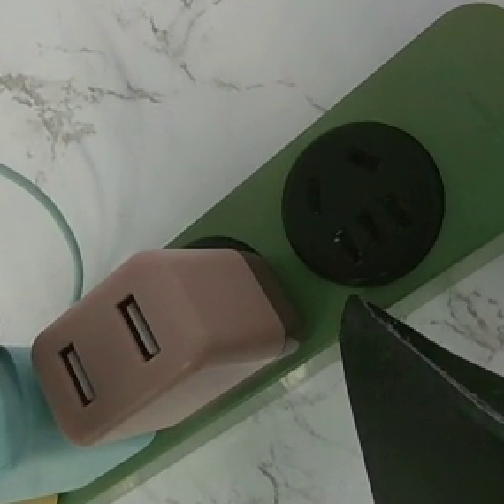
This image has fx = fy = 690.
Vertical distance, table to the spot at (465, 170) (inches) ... 1.2
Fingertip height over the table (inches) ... 2.2
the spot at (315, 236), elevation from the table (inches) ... 1.4
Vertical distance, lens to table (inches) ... 7.1
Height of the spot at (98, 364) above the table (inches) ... 3.0
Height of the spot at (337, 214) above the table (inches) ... 1.4
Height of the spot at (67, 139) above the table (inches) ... 0.0
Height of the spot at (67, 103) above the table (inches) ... 0.0
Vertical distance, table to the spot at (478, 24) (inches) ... 1.2
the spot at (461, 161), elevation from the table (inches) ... 1.2
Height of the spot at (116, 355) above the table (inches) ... 3.0
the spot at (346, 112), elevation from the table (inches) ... 1.1
